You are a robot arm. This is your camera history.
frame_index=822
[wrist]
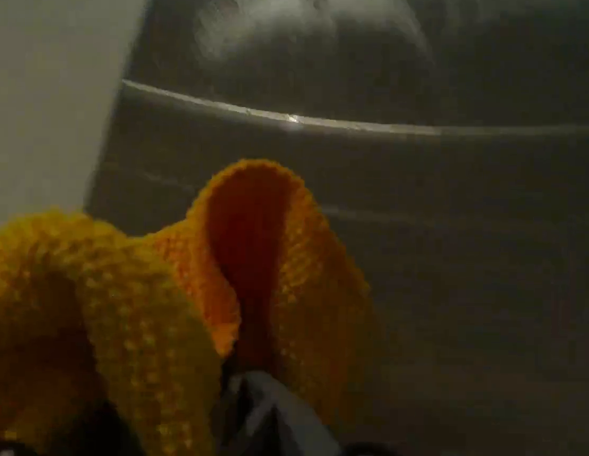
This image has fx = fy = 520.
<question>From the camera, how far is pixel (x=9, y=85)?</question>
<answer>Maybe 0.28 m.</answer>
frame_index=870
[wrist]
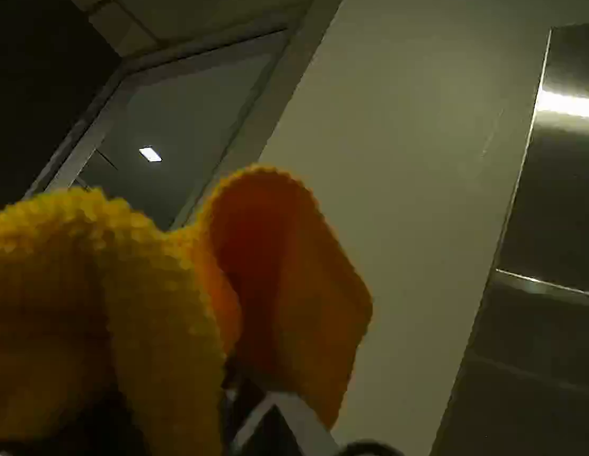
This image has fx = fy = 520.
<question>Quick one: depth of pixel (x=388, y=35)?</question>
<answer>About 0.61 m from the camera.</answer>
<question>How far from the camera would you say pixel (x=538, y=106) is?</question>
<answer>Somewhere near 0.37 m.</answer>
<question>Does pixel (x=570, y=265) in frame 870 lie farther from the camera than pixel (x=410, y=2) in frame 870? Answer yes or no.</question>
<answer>no</answer>
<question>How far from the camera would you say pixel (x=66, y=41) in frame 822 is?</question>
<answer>Its depth is about 0.28 m.</answer>
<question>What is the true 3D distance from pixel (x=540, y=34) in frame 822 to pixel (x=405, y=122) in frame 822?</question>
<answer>They're about 0.05 m apart.</answer>
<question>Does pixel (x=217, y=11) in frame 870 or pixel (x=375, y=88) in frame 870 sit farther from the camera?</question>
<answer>It's pixel (x=217, y=11) in frame 870.</answer>
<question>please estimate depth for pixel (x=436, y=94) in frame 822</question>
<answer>About 0.16 m.</answer>
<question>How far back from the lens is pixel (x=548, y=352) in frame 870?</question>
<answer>Its depth is about 0.27 m.</answer>
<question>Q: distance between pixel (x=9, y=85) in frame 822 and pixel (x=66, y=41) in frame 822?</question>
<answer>Looks like 0.05 m.</answer>
